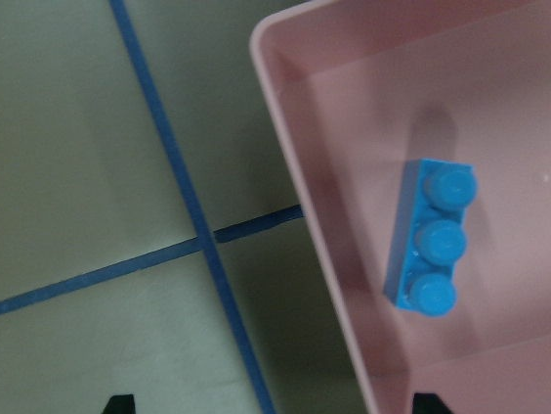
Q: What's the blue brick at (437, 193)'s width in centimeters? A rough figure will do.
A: Maybe 5 centimeters.
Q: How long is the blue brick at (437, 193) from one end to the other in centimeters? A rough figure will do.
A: I'd put the blue brick at (437, 193) at 10 centimeters.
